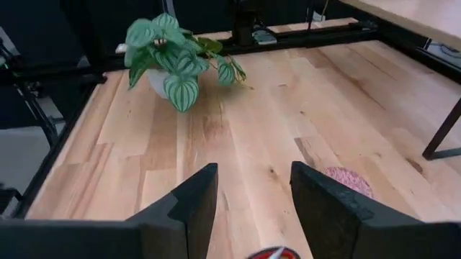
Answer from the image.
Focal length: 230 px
Exercise: find the lateral displacement from the fingertips to the small pink speckled bowl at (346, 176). Measure in m. Right: 0.113 m.
What's the approach distance from the fingertips to the small pink speckled bowl, in m? 0.121 m.
Find the gripper-frame vertical offset from the pointing axis to the small pink speckled bowl. Measure in m. Down: 0.078 m.
